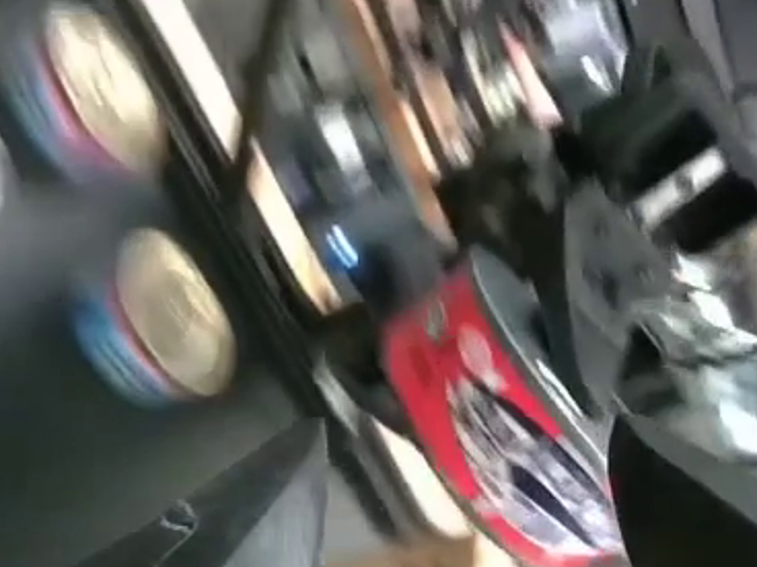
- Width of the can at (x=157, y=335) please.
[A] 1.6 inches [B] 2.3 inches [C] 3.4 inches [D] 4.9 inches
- C
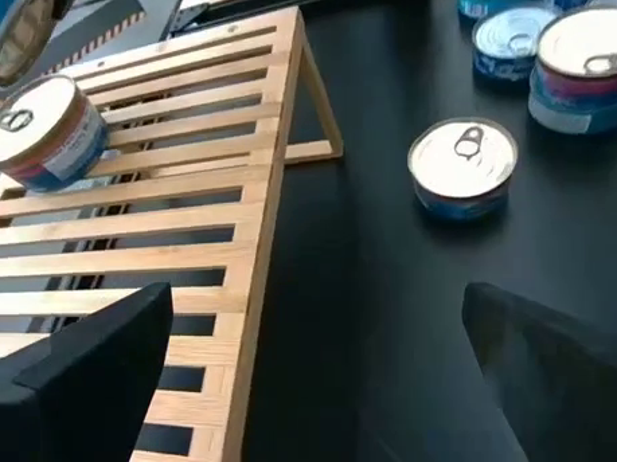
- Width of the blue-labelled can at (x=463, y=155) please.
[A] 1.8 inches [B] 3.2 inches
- B
